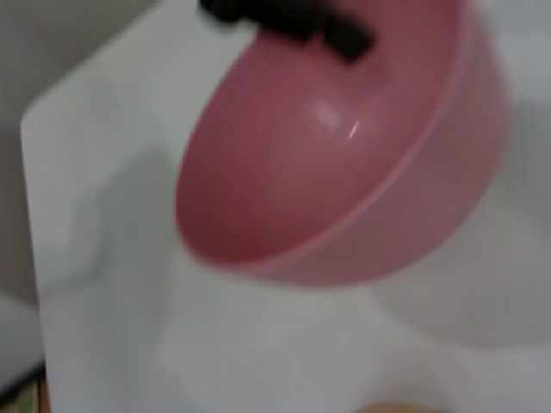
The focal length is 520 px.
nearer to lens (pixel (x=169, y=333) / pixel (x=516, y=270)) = pixel (x=516, y=270)
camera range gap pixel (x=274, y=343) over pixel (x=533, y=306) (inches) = 2.4
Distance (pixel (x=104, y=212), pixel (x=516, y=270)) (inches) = 12.9
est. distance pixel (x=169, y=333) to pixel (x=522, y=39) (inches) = 11.2
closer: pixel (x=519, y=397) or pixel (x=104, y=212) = pixel (x=519, y=397)
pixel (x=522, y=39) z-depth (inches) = 12.2
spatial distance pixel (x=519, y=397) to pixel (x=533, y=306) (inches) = 1.6
